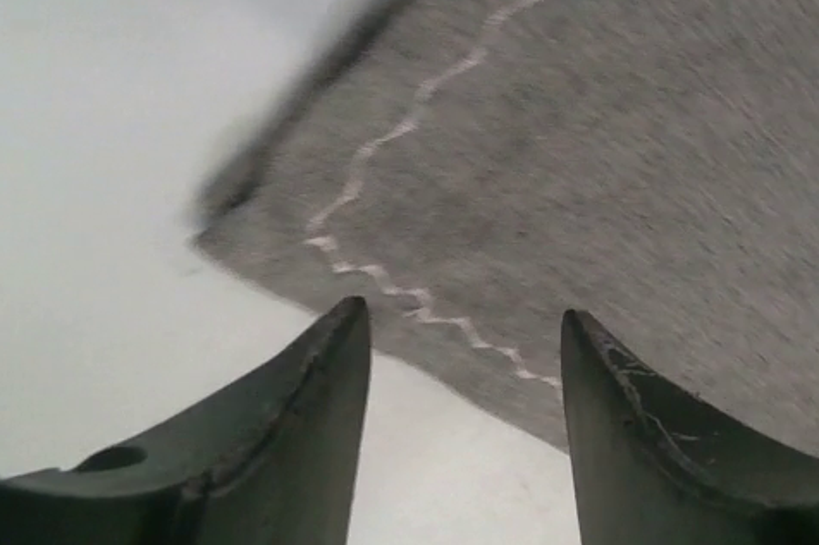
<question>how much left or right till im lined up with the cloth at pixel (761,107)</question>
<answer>Right 0.088 metres</answer>
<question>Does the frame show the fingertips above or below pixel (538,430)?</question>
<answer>Above</answer>
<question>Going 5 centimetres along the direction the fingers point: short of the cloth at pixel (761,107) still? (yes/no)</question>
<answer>Yes</answer>
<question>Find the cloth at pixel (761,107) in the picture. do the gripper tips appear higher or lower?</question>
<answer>Lower</answer>
